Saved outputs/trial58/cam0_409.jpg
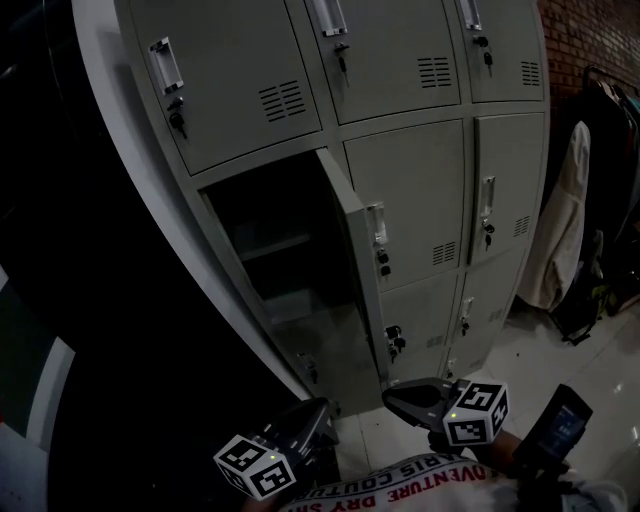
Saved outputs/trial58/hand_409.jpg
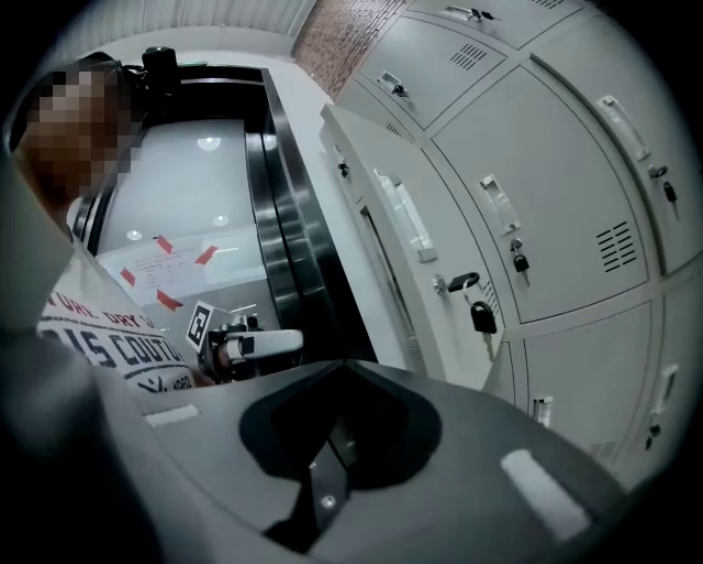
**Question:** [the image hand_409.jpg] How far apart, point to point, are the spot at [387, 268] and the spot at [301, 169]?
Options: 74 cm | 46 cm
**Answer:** 46 cm

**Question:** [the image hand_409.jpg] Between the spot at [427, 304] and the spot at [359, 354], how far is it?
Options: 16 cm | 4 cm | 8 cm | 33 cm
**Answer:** 33 cm

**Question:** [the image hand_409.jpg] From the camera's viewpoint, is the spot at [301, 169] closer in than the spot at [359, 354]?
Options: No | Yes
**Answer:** No

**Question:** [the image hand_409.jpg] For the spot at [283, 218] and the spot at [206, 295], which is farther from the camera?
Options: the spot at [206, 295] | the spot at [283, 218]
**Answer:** the spot at [283, 218]

